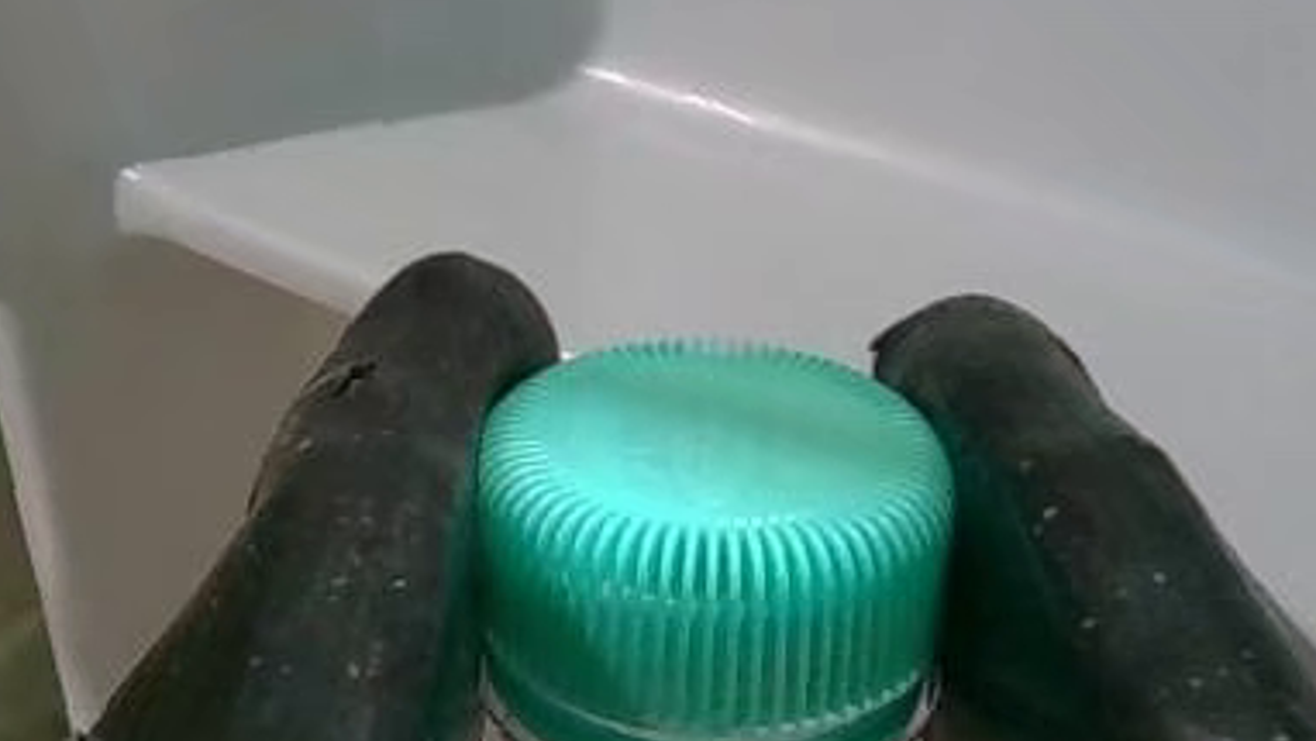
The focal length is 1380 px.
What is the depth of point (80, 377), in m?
0.199
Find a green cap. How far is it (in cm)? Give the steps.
Location: (714, 522)
Edges: (484, 572), (942, 572)
Size in the image = 942 - 484 = 458 px
Physical size: about 2.5 cm
Depth = focal length * physical size / size in the image = 1380 * 2.5 / 458 = 7.5 cm
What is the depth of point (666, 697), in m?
0.072
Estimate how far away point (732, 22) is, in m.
0.183
